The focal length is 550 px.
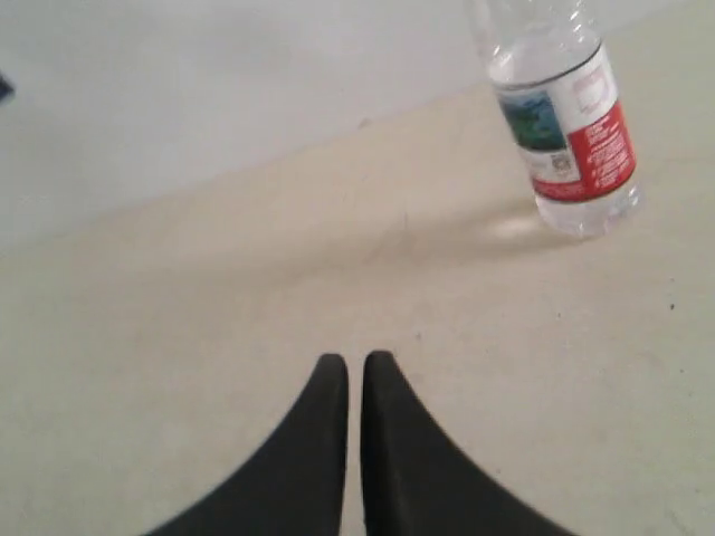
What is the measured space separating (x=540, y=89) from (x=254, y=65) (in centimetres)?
40.9

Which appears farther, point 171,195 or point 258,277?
point 171,195

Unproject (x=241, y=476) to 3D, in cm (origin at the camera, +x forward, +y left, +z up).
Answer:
(7.3, 1.5, -3.0)

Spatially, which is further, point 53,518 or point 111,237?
point 111,237

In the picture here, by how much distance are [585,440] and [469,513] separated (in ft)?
0.78

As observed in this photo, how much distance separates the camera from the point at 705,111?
420 millimetres

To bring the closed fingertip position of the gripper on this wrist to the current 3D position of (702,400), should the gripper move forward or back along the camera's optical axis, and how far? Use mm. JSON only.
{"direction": "forward", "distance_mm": 141}

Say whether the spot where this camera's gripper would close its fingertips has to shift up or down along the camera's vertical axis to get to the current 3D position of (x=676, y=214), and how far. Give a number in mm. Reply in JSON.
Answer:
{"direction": "up", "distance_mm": 52}

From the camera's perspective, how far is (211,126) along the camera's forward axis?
69.7cm

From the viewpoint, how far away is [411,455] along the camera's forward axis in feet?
0.26

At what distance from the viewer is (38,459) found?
1.513 feet

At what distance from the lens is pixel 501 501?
0.07 m

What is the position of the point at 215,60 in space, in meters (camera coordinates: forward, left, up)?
(0.635, 0.161, 0.213)

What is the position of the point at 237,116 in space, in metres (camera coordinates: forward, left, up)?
(0.683, 0.147, 0.161)

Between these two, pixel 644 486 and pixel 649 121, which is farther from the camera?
pixel 649 121

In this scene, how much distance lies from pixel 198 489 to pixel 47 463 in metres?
0.17

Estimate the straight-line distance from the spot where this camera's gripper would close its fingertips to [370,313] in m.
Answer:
0.30

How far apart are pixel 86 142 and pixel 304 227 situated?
361 mm

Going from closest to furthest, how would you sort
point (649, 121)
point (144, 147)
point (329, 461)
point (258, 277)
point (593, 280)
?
point (329, 461), point (593, 280), point (649, 121), point (258, 277), point (144, 147)

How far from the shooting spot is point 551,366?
0.31m

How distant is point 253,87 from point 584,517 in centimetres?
55.7

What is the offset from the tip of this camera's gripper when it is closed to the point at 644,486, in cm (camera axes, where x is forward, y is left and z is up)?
(12.4, -12.7, -7.4)

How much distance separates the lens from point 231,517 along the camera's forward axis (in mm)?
63

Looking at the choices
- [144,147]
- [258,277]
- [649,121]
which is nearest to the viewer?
[649,121]

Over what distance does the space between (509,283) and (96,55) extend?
0.55 m

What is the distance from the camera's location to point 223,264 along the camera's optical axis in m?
0.59

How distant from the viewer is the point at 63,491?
0.42 metres
